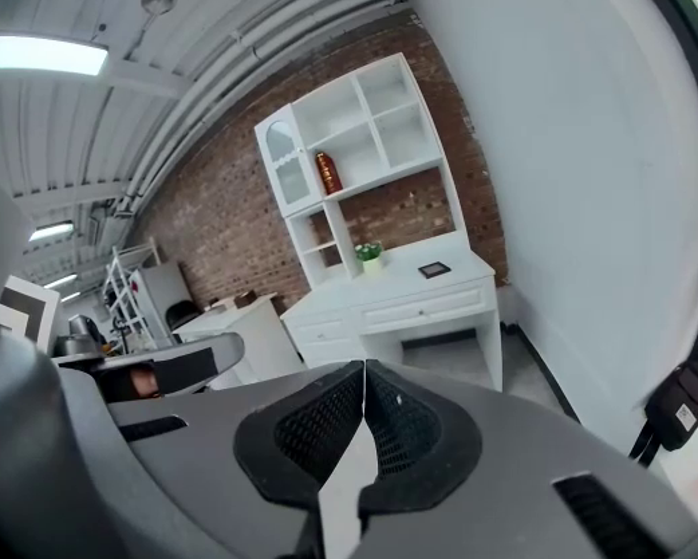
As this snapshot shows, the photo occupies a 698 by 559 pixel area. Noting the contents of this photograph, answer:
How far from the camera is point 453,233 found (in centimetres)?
115.7

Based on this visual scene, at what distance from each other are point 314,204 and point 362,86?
2.615ft

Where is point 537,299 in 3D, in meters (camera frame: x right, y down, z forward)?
(1.020, 0.126, 0.838)

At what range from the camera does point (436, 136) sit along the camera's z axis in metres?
0.811

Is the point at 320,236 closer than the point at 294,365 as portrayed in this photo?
Yes

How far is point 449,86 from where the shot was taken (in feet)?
2.882

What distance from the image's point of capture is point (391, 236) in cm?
135.8

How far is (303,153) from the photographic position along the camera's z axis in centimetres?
103.5

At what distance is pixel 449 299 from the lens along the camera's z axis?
728 mm

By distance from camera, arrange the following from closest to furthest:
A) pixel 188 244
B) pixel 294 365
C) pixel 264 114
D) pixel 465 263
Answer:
1. pixel 465 263
2. pixel 264 114
3. pixel 294 365
4. pixel 188 244

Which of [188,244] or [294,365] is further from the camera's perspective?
[188,244]

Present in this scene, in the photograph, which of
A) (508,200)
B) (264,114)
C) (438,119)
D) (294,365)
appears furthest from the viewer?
(294,365)

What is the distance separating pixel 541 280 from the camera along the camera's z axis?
76.1 cm

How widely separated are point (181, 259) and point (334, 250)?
2256 mm

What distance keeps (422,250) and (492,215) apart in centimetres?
52.7

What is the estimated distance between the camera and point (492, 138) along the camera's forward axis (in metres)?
0.795

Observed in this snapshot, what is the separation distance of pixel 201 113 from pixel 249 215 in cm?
109.9

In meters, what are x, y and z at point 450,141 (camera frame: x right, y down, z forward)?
(0.636, -0.873, 1.019)

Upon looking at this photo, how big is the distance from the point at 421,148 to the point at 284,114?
0.866 meters

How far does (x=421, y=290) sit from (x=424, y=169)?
2.547 ft

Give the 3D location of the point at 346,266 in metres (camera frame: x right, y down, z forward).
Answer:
(-0.016, -0.080, 1.209)

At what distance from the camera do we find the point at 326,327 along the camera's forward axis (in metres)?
0.960

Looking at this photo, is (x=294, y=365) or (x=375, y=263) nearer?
(x=375, y=263)
